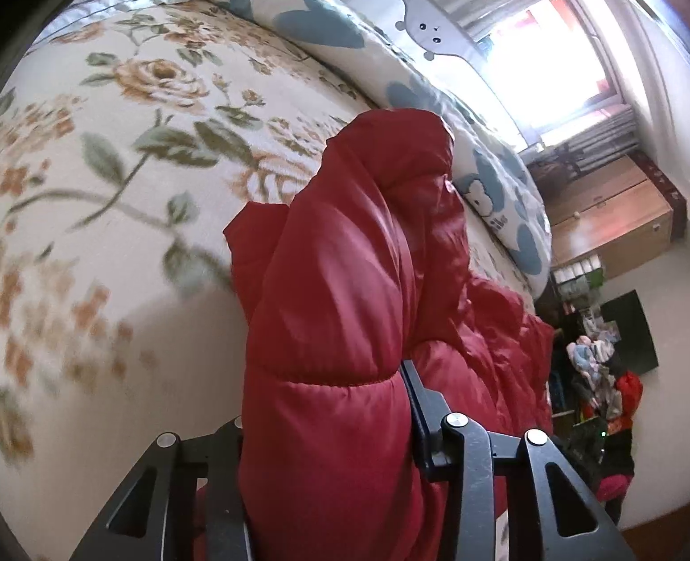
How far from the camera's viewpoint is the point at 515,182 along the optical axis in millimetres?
876

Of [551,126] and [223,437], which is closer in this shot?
[223,437]

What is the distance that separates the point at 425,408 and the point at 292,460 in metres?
0.047

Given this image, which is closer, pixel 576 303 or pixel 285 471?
pixel 285 471

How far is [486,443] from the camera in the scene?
0.202 ft

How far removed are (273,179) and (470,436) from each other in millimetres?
243

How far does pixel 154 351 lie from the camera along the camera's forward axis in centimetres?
11.7

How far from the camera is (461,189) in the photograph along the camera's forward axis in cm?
78.4

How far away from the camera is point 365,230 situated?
0.353ft

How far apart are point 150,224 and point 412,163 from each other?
158 millimetres

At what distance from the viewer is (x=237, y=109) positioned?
0.245 m

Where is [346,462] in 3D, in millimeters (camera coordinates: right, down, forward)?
(0, 48, 63)

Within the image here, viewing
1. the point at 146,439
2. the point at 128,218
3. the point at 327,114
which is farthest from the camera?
the point at 327,114

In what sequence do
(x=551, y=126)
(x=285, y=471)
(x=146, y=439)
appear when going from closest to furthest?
1. (x=285, y=471)
2. (x=146, y=439)
3. (x=551, y=126)

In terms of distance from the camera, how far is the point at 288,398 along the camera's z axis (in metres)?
0.069

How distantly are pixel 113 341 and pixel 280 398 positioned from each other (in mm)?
105

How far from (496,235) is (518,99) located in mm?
1167

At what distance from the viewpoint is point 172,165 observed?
0.550 ft

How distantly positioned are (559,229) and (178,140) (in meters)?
2.558

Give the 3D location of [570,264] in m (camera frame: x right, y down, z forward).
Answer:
(1.802, -0.153, 1.703)

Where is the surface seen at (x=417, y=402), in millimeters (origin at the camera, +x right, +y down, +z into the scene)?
(25, 41, 87)

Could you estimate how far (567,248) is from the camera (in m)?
1.720

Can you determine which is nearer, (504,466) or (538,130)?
(504,466)
